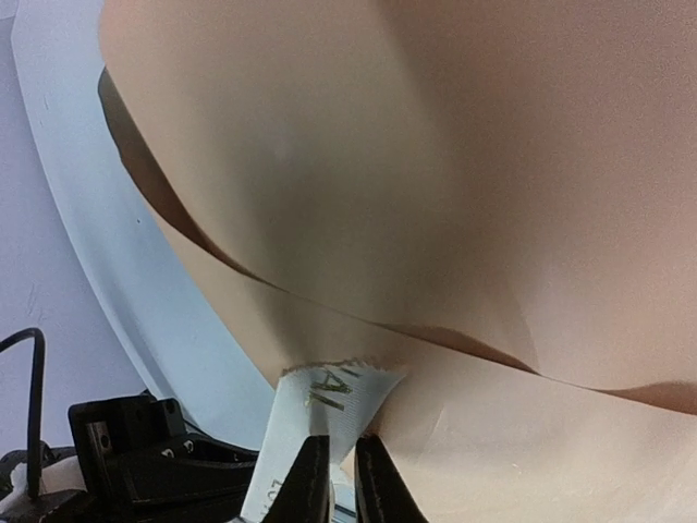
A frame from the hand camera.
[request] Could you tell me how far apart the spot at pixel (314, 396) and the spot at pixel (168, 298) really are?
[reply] A string stretched from the spot at pixel (314, 396) to the spot at pixel (168, 298) would measure 28.2 centimetres.
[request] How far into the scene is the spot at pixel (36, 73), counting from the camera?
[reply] Seen from the camera, the spot at pixel (36, 73) lies at a depth of 33.6 centimetres.
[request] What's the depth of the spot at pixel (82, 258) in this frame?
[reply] Looking through the camera, the spot at pixel (82, 258) is about 50.6 centimetres away.
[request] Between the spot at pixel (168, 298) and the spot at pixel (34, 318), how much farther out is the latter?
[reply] The front-to-back separation from the spot at pixel (168, 298) back to the spot at pixel (34, 318) is 14.2 centimetres.
